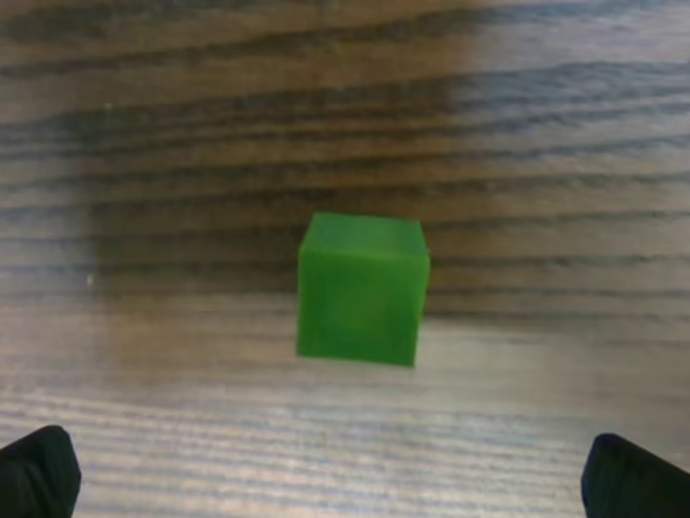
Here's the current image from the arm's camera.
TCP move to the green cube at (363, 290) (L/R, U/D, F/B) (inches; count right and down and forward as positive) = (0.3, -1.0, 0.8)
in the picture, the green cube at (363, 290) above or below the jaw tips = above
